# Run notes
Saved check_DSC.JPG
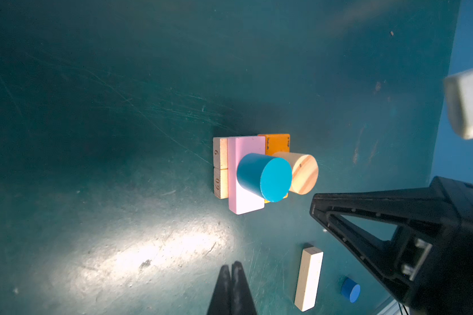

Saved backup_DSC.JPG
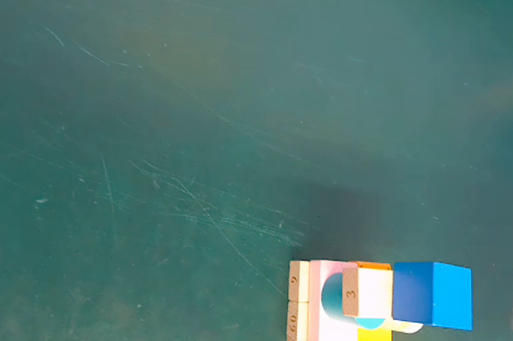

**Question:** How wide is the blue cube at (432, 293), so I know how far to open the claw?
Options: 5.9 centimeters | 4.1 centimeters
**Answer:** 4.1 centimeters

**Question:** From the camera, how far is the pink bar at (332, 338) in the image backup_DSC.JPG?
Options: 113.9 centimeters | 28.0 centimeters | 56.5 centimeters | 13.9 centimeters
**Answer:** 28.0 centimeters

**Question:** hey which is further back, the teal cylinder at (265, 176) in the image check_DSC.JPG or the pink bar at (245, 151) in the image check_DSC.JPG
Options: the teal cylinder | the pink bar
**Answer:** the pink bar

